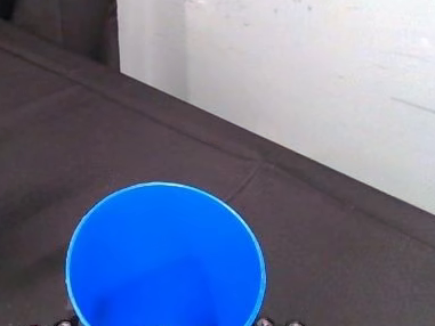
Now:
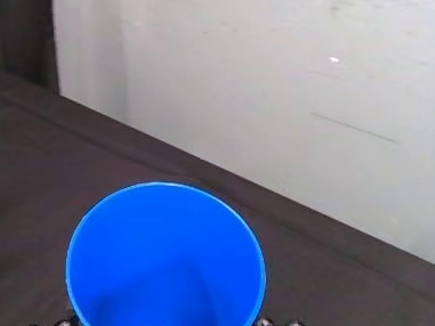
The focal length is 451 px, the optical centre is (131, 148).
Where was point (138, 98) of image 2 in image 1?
[199, 80]
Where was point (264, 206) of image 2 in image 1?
[350, 197]
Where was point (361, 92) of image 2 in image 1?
out of view
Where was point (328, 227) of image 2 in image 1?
[423, 222]
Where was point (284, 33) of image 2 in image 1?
[366, 11]
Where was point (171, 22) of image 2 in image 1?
[239, 0]
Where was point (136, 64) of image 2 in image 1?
[198, 44]
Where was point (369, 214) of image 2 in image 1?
out of view
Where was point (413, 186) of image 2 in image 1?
out of view
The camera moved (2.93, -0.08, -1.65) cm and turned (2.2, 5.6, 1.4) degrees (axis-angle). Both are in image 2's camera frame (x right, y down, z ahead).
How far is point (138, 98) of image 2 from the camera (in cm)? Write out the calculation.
Same point in image 1: (199, 80)
Lens distortion: small
With the camera's turn undone = (199, 80) rotated by (-2.2, -5.6, -1.4) degrees = (153, 97)
Parallax in x = 153 - 138 = 15 px
Pixels from centre = 153 - 131 = 22 px
Depth = (focal length * move right - pixels from centre * move ahead) / parallax = (451 * 2.93 - 22 * (-1.65)) / 15 = (1321.43 - (-36.3)) / 15 = 1357.73 / 15 = 90.5 cm
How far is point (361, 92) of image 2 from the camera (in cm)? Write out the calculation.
Same point in image 1: out of view, so can't triangulate
Depth by eye: about 60.8 cm
